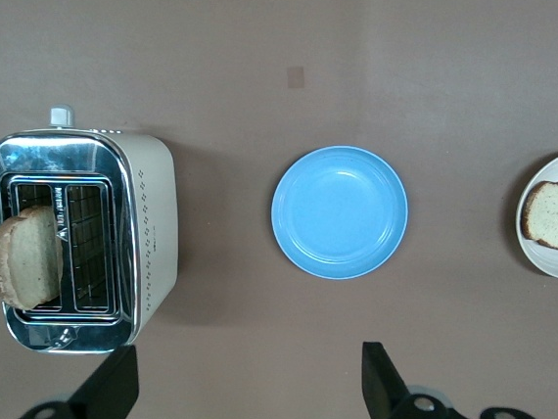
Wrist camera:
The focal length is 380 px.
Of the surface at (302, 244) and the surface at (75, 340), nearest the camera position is the surface at (75, 340).
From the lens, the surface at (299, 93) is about 54.6 centimetres away.
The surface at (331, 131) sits 55.6 centimetres from the camera.
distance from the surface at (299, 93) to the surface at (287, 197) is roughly 15.1 centimetres
